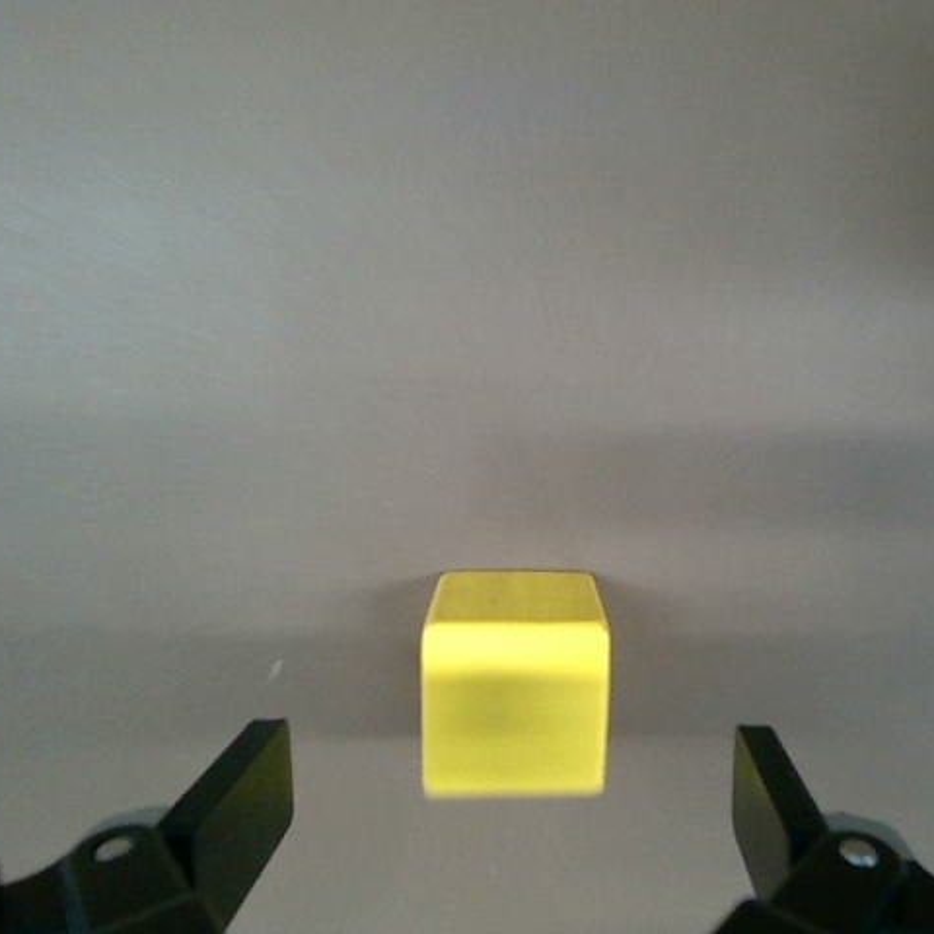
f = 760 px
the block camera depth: 20.2 centimeters.
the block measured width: 5.0 centimeters.
